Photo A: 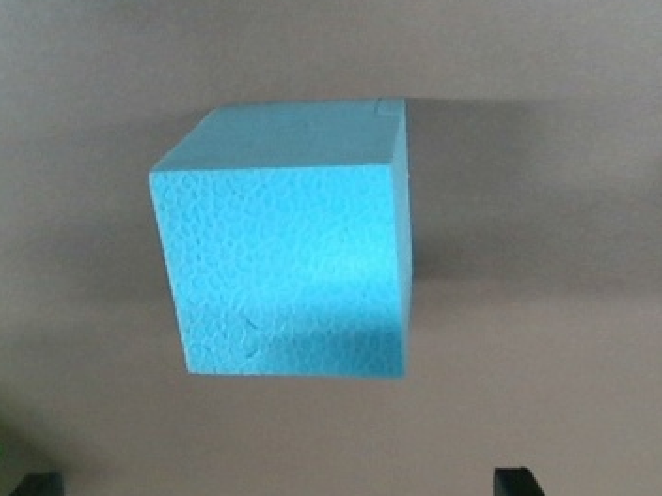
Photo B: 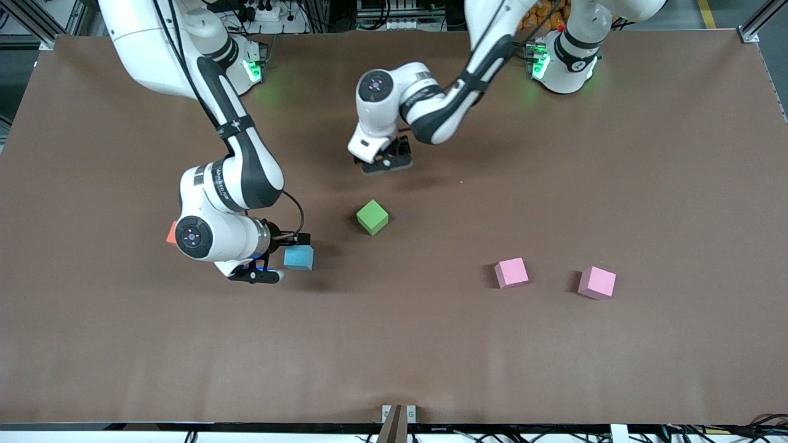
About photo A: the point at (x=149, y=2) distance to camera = 8.3 inches
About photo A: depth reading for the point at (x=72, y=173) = 9.5 inches
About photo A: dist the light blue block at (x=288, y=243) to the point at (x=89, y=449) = 6.9 inches
